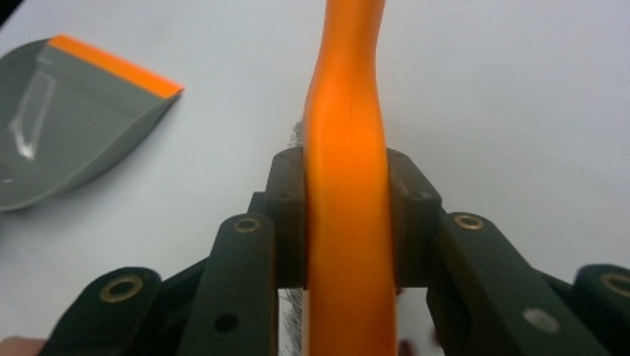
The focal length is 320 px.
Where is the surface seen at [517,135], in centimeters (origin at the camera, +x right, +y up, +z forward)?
(11.6, 2.4, 18.3)

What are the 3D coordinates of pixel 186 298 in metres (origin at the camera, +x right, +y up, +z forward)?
(-0.026, -0.025, 0.066)

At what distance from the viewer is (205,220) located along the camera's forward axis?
0.710 feet

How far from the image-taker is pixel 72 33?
312 millimetres

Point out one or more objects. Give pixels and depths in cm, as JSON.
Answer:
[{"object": "handle", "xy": [349, 223], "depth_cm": 8.0}, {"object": "dustpan", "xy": [67, 117], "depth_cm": 27.4}]

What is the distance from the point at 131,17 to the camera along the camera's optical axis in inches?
11.86

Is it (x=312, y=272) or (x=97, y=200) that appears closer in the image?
(x=312, y=272)

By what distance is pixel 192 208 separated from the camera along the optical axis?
0.222m

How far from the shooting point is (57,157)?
266 millimetres

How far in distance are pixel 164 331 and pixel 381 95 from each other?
188 millimetres

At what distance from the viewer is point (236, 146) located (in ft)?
0.748

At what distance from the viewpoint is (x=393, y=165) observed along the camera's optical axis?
9.1cm

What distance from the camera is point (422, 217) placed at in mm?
76

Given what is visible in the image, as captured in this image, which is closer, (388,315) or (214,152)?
(388,315)

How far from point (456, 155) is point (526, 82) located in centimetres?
6.2

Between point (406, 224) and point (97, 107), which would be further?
point (97, 107)

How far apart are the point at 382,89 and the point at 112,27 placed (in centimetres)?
26.6
